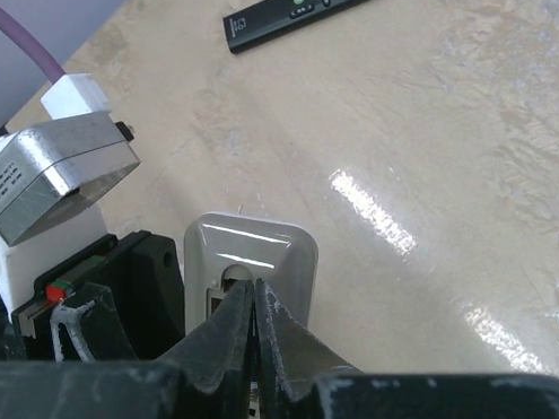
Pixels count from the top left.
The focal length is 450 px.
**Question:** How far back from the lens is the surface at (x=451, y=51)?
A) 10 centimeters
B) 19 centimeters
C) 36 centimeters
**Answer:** C

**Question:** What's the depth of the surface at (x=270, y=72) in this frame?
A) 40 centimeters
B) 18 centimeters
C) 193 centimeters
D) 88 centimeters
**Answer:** A

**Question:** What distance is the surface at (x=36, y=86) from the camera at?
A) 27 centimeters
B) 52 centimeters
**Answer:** B

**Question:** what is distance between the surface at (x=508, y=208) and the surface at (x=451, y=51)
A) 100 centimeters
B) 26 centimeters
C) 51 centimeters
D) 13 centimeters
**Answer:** D

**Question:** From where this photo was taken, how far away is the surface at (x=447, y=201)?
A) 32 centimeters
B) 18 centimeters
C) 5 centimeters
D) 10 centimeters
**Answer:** A

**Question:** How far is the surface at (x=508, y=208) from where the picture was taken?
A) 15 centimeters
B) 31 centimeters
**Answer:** B

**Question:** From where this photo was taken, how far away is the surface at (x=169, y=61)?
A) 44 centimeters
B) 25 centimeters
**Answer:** A

